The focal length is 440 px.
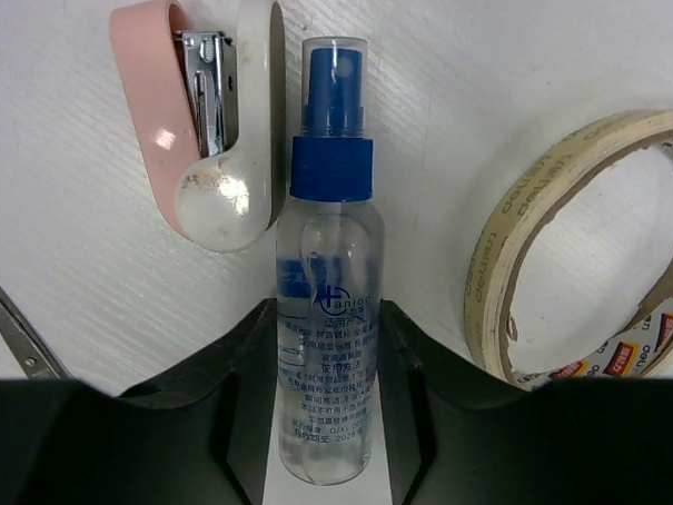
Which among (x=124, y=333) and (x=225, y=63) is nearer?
(x=225, y=63)

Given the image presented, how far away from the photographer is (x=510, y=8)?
125 millimetres

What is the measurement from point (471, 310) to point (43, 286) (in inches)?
5.67

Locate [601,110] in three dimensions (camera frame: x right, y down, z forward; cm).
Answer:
(8.2, -4.4, 13.5)

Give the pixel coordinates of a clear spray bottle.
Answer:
[330,216]

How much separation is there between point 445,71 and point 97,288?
5.23 inches

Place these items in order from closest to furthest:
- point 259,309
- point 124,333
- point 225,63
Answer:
point 225,63
point 259,309
point 124,333

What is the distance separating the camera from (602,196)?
0.471 feet

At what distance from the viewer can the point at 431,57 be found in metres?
0.128

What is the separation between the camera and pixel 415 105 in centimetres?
13.2

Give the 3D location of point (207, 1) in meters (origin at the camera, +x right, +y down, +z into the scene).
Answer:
(-0.036, -0.071, 0.121)

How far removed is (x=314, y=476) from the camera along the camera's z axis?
0.136m

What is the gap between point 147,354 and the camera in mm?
155

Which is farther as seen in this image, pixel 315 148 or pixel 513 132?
pixel 513 132

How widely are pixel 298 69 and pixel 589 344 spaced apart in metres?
0.139

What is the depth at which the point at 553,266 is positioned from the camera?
0.150 m

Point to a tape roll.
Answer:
(581, 249)

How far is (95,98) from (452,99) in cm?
10.7

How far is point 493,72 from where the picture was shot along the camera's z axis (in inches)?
5.13
